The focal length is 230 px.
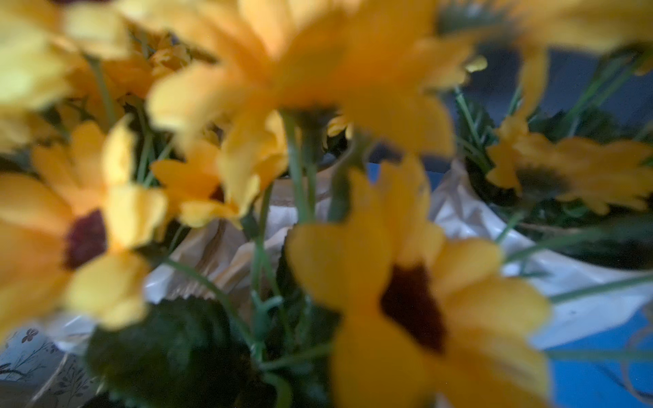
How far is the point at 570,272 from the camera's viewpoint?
0.088m

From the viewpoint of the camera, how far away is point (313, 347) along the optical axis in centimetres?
6.5

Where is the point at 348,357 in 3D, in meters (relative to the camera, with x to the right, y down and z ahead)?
(0.006, 0.030, 0.047)

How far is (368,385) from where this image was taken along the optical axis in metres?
0.045

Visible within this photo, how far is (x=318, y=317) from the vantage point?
63 millimetres

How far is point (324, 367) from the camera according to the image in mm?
61

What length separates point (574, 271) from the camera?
8.8cm

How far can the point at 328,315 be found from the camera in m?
0.062

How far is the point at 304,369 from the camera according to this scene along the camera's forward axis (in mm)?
65

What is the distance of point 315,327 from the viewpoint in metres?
0.064

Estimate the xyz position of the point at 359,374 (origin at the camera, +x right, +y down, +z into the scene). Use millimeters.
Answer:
(8, 32, 45)

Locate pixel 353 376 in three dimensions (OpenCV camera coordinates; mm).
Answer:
(7, 33, 45)
